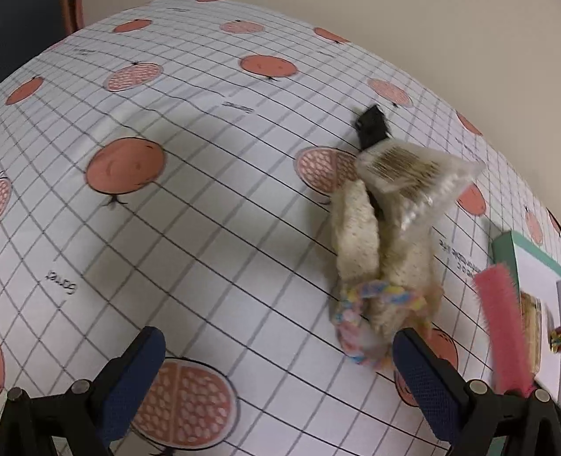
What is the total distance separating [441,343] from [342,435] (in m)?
0.11

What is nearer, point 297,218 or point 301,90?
point 297,218

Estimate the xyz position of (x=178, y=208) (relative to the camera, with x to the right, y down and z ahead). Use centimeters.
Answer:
(-7.2, -1.4, 18.2)

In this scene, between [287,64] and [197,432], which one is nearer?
[197,432]

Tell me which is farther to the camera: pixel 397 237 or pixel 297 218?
pixel 297 218

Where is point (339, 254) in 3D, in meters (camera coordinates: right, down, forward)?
(0.035, 0.015, 0.158)

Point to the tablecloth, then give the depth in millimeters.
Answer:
[191, 235], 175 millimeters

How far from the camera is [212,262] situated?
169mm

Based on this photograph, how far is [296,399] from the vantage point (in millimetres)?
140

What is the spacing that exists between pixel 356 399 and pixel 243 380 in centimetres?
7.5

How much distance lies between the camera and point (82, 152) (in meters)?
0.19

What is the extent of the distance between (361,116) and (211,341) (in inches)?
9.99

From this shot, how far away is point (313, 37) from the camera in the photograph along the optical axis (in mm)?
375

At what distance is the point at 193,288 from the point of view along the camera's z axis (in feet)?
0.52

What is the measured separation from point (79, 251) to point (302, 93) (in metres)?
0.27

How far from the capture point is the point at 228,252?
175 mm

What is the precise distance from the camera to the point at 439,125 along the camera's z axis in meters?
0.33

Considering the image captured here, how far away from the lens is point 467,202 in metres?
0.26
